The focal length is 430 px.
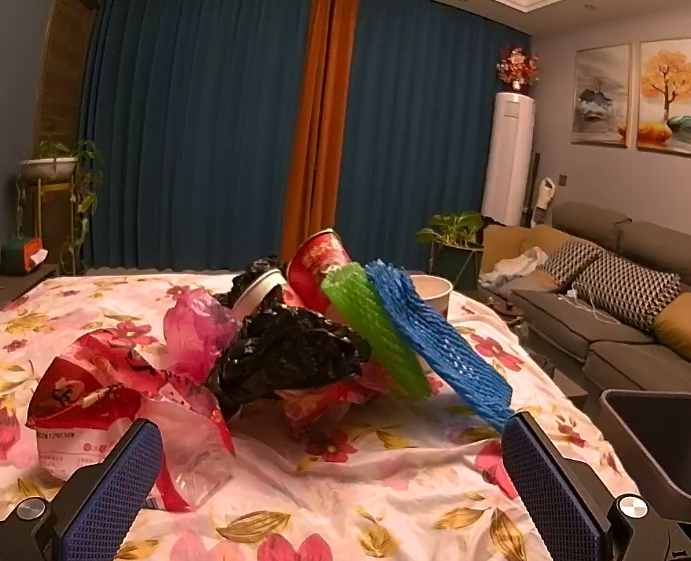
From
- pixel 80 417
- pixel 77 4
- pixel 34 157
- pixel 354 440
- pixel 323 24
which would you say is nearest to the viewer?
pixel 80 417

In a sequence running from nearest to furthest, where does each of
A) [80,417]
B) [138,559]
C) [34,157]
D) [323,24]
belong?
1. [138,559]
2. [80,417]
3. [34,157]
4. [323,24]

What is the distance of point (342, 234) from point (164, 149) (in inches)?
59.54

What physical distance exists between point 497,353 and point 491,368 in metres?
0.14

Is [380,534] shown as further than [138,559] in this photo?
Yes

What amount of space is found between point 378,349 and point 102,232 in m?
3.13

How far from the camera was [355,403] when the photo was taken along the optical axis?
1.101 ft

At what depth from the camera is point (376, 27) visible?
2.86 meters

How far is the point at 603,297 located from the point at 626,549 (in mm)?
2257

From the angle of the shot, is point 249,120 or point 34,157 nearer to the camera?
point 34,157

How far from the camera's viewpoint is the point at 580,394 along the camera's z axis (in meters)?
1.02

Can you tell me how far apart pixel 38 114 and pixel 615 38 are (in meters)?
3.81

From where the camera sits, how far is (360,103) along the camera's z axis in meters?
3.00

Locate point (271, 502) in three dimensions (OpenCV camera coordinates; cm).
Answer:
(-4.6, 14.1, 23.7)

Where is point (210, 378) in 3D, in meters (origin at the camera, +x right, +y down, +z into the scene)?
(-0.102, 0.074, 0.301)

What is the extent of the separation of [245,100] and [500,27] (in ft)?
7.56

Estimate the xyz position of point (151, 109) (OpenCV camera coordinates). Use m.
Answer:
(-1.406, -1.278, 2.660)

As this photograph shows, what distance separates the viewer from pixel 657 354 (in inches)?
54.22

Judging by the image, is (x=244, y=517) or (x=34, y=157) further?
(x=34, y=157)

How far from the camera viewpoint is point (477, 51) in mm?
3065

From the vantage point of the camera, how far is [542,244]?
2.59 metres

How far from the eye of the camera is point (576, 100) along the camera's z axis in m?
2.71

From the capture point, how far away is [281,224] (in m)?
3.13
